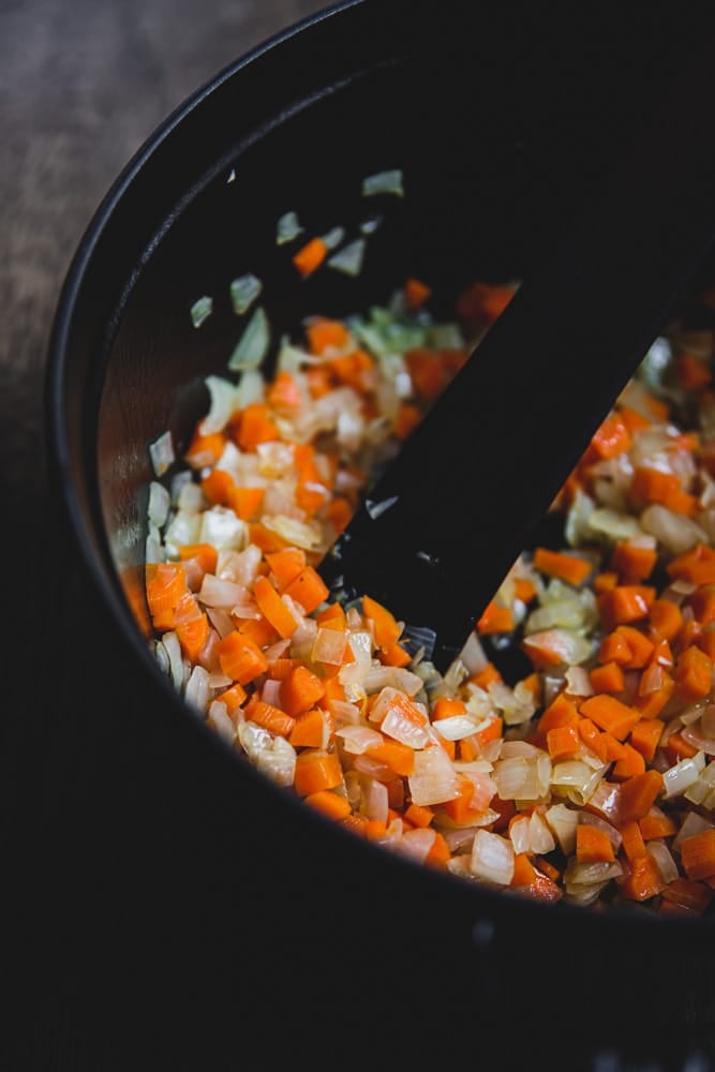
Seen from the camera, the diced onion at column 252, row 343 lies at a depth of 35 cm.
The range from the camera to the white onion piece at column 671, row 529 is 34 cm.
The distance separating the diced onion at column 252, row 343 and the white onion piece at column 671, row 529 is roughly 10 cm.
